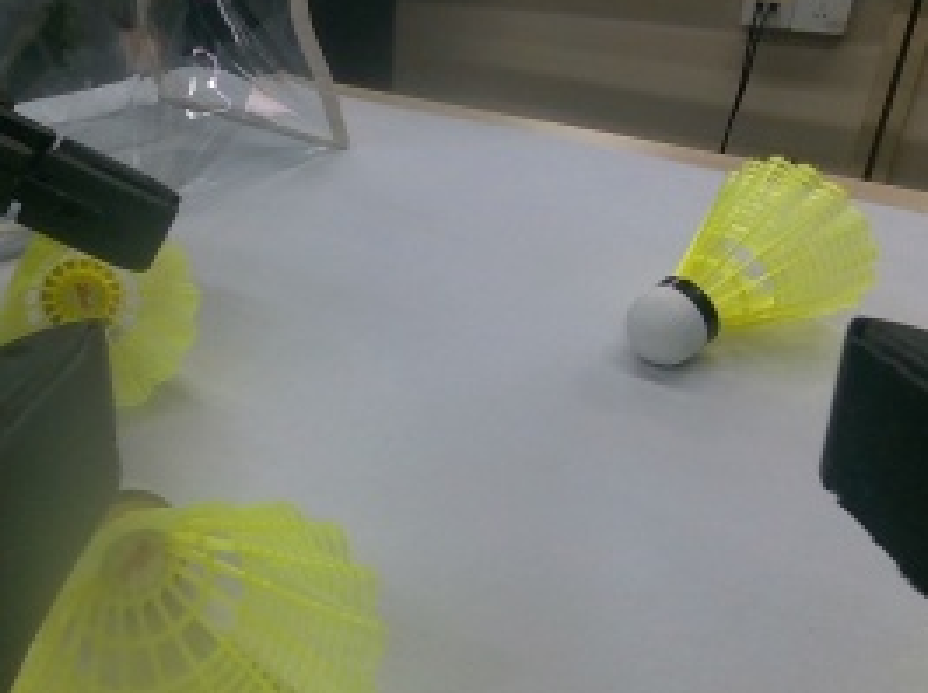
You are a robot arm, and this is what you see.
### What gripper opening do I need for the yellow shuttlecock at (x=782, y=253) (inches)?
About 2.7in

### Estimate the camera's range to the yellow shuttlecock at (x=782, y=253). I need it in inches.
About 9.9in

